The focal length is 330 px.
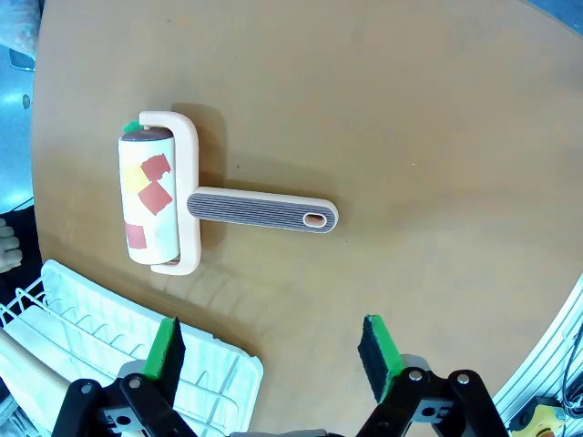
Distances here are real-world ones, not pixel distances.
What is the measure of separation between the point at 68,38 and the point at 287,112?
23.9 centimetres

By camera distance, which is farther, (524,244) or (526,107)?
(524,244)

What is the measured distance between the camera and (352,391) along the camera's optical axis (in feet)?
1.117

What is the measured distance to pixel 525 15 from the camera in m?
0.152

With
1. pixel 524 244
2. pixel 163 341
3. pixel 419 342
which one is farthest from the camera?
pixel 419 342

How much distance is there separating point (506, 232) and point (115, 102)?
1.145 feet

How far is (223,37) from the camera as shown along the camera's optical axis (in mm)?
211

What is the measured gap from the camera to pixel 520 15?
153 mm

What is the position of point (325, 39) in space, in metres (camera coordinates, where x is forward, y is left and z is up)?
(0.198, -0.022, 0.124)

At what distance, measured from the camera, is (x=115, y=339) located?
337mm

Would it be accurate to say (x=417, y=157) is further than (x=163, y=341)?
Yes

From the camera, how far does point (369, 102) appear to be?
0.691 feet

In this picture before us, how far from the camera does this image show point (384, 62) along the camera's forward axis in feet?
0.642

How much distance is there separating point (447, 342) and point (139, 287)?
13.24 inches

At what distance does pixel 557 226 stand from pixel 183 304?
371mm

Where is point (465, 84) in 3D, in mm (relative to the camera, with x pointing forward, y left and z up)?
(187, -116, 94)

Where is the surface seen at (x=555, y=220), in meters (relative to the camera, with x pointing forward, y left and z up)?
(0.207, -0.212, 0.003)

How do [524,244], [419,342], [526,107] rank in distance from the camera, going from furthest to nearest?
[419,342] → [524,244] → [526,107]

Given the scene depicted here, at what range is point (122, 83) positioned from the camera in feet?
0.798

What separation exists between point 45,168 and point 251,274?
281 mm

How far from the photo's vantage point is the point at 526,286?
0.236m

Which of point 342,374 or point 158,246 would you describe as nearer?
point 158,246

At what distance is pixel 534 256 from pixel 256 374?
0.931ft
